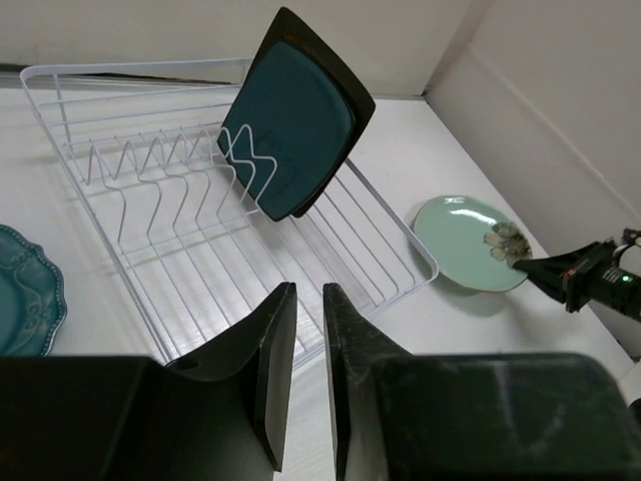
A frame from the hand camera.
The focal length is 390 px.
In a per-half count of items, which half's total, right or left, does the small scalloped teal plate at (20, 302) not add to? right
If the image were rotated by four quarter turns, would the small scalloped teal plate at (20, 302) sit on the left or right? left
